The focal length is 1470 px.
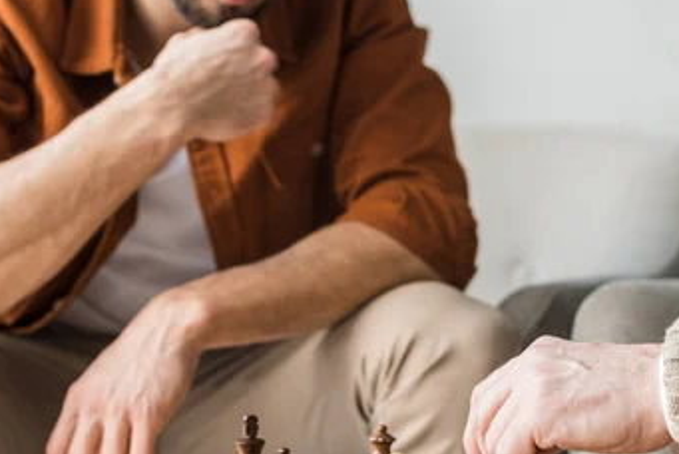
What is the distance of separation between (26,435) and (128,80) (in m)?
0.49

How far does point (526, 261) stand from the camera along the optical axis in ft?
8.23

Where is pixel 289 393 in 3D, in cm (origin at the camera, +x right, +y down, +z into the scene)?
(-6, 21, 186)

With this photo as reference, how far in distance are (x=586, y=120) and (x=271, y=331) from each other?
5.91ft

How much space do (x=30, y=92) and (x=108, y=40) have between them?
13 cm

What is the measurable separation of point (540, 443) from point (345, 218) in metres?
0.90

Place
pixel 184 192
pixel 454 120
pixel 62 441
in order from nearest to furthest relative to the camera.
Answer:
pixel 62 441 → pixel 184 192 → pixel 454 120

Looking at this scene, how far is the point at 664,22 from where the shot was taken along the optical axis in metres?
3.42

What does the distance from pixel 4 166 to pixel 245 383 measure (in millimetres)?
404

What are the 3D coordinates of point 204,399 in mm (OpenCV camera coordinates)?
(-173, 221, 1900)

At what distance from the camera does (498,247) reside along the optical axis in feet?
8.30

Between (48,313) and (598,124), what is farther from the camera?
(598,124)

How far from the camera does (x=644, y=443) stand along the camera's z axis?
107 cm

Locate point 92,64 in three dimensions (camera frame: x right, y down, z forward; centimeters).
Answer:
(-33, -22, 198)

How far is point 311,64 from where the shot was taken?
6.78 feet

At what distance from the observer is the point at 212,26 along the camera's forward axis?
6.49 ft

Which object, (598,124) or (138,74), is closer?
(138,74)

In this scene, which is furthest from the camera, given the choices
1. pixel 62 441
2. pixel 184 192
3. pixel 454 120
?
pixel 454 120

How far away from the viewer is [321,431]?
1849mm

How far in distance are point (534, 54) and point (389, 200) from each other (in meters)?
1.57

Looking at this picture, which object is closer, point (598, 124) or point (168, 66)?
point (168, 66)

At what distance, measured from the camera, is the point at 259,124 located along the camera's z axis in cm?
189

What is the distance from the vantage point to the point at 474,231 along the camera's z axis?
79.3 inches
